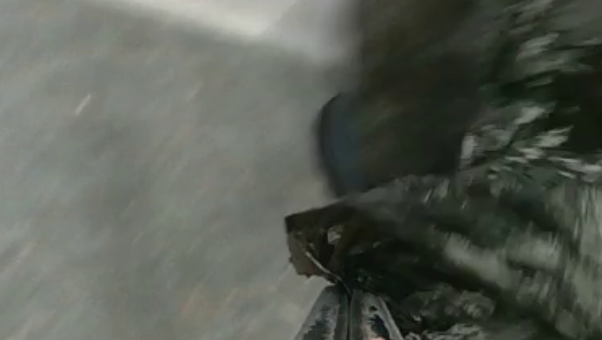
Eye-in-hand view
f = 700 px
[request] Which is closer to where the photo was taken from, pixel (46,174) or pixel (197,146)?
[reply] pixel (46,174)
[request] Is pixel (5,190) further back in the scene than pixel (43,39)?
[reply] no
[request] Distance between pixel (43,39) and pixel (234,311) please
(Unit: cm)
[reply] approximately 27.5 cm
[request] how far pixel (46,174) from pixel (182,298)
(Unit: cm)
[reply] approximately 14.1 cm
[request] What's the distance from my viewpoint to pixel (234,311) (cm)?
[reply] approximately 59.5 cm
